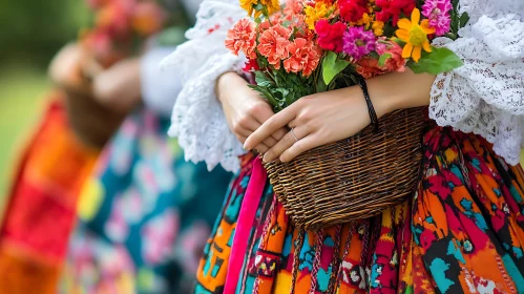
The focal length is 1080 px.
Prompt: What's the camera depth reading for the woven wicker basket at (353, 173), in feet?
Response: 4.3 feet

Prompt: From the camera, how far is the black cord bracelet at (369, 102), in feet?
Response: 4.3 feet

Prompt: How far from the camera would you say the spot at (290, 60) is, in feet?
Response: 4.2 feet

Prompt: Depth reading at the spot at (354, 45), in feet?
Response: 4.1 feet

Prompt: Estimate depth: the spot at (349, 240). Measure in feet.
Response: 4.5 feet

Prompt: Tell me the distance between the camera and the spot at (328, 176). Measure in feet.
Response: 4.3 feet

Prompt: I'd like to know the distance between the black cord bracelet at (369, 102) and the spot at (290, 60). Measure in feet.
Response: 0.4 feet

